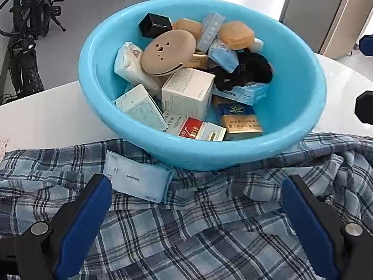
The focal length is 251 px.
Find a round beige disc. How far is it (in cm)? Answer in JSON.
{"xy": [169, 51], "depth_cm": 33.3}
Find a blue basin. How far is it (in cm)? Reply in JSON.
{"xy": [299, 82], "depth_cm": 31.9}
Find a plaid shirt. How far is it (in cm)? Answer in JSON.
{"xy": [197, 265], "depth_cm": 23.5}
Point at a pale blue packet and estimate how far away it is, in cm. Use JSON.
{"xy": [136, 179], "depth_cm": 26.8}
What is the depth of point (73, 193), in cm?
26.0
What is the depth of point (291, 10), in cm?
185.3
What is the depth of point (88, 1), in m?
2.13
